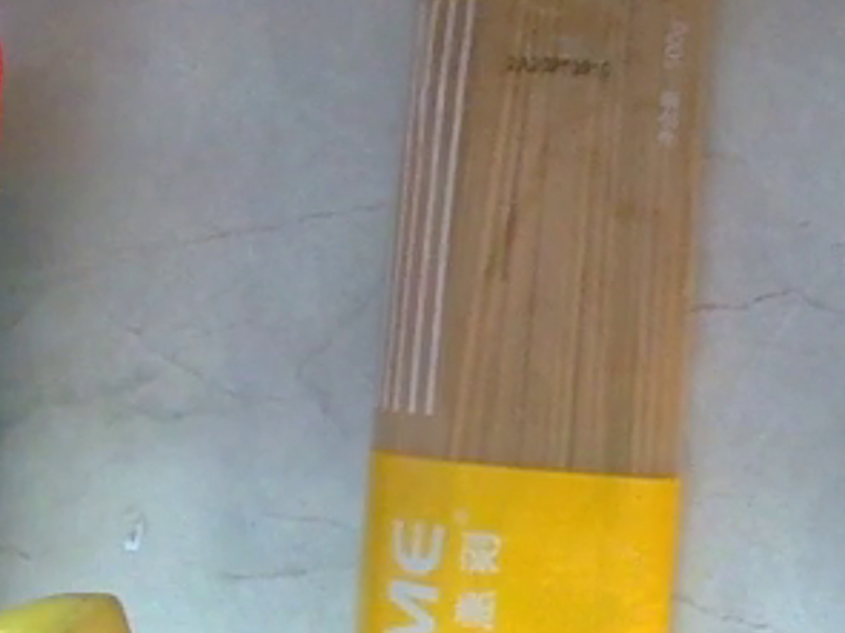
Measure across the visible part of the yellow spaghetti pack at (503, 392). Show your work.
Real size: about 7.5 cm
Edges: (385, 385), (682, 405)
Size in pixels = sqrt((682 - 385)^2 + (405 - 385)^2) = 298 px
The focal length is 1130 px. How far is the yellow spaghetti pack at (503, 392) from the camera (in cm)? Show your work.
Distance from the camera = focal length * real size / size in pixels = 1130 * 7.5 / 298 = 28.4 cm
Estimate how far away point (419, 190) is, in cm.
29.0
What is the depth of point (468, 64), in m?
0.29
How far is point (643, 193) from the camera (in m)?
0.28
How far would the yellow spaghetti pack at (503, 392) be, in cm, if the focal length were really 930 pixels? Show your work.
Distance from the camera = focal length * real size / size in pixels = 930 * 7.5 / 298 = 23.4 cm
